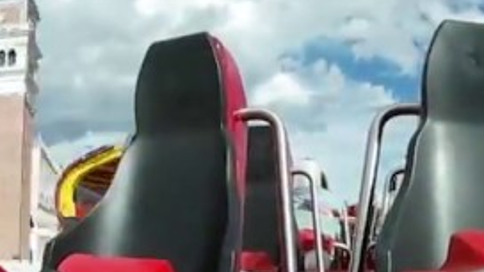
camera-to-seat back at pixel (175, 173) distance: 2.44 m
